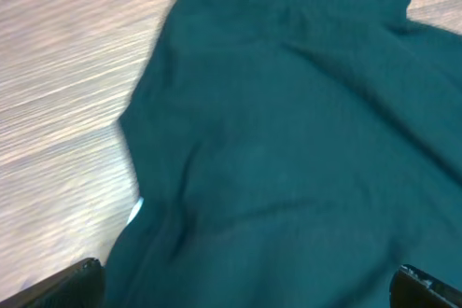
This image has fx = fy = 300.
lateral move to align with the fabric at pixel (x=325, y=168) ... right by 2.6 inches
